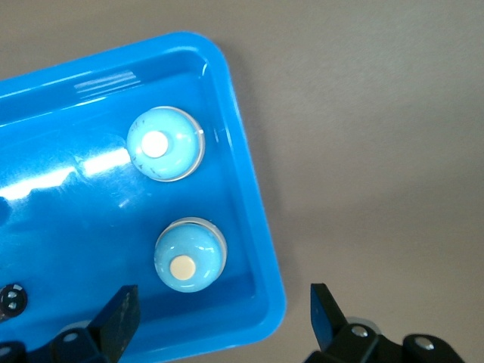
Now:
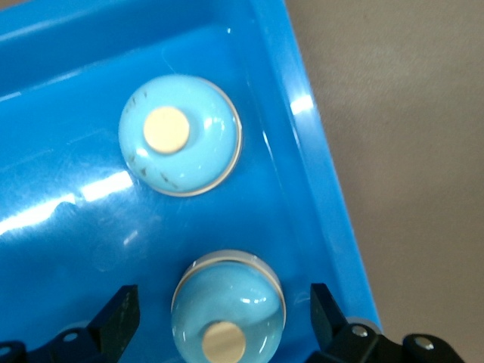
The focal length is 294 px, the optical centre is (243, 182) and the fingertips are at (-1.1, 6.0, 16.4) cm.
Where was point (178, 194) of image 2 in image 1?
[162, 180]
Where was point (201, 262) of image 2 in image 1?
[175, 223]
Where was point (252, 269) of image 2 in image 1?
[205, 229]
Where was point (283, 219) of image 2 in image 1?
[228, 200]
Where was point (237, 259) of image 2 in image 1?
[197, 222]
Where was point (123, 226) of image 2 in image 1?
[126, 198]
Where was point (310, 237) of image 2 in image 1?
[241, 212]
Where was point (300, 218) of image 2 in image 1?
[237, 200]
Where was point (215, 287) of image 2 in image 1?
[181, 237]
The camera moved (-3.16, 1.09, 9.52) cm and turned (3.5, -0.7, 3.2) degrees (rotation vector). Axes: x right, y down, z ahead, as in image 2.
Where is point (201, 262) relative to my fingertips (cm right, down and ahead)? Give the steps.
Match in image 1: (175, 223)
Lens distortion: small
Without the rotation = (175, 223) rotated by (-3.5, 0.7, -3.2) degrees = (181, 245)
Shift in x = 181 - 201 = -20 px
Pixels from centre = 181 - 243 = -62 px
Depth = (focal length * move right - pixels from centre * move ahead) / shift = (294 * (-3.16) - (-62) * 9.52) / (-20) = (-929.04 - (-590.24)) / (-20) = -338.8 / (-20) = 16.9 cm
Right of the camera = (x - centre x) * depth / focal length = (201 - 243) * 16.9 / 294 = -2.4 cm
Down from the camera = (y - centre y) * depth / focal length = (262 - 182) * 16.9 / 294 = 4.6 cm
Offset = (right, down, depth) - fingertips = (-2.4, 4.6, 16.9) - (-1.1, 6.0, 16.4) = (-1.3, -1.4, 0.5) cm
If I closed now, would that point be between the fingertips? maybe
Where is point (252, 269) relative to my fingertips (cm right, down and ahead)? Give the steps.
Match in image 1: (205, 229)
Lens distortion: small
Without the rotation = (205, 229) rotated by (-3.5, 0.7, -3.2) degrees = (211, 250)
Shift in x = 211 - 252 = -41 px
Pixels from centre = 211 - 243 = -32 px
Depth = (focal length * move right - pixels from centre * move ahead) / shift = (294 * (-3.16) - (-32) * 9.52) / (-41) = (-929.04 - (-304.64)) / (-41) = -624.4 / (-41) = 15.2 cm
Right of the camera = (x - centre x) * depth / focal length = (252 - 243) * 15.2 / 294 = 0.5 cm
Down from the camera = (y - centre y) * depth / focal length = (269 - 182) * 15.2 / 294 = 4.5 cm
Offset = (right, down, depth) - fingertips = (0.5, 4.5, 15.2) - (-1.1, 6.0, 16.4) = (1.6, -1.5, -1.2) cm
If I closed now, would that point be between the fingertips? maybe
